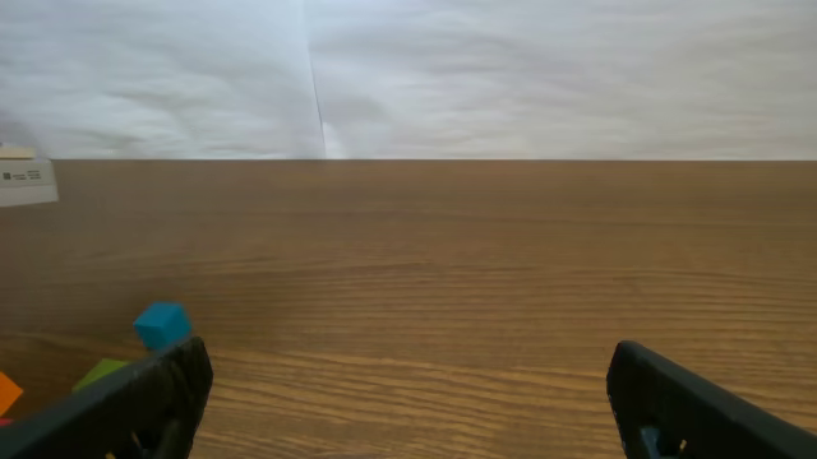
how far till the fingertips are even with the blue cube at <162, 323>
Round it.
Answer: Approx. 7in
The blue cube at <162, 323> left of the gripper?
Answer: Yep
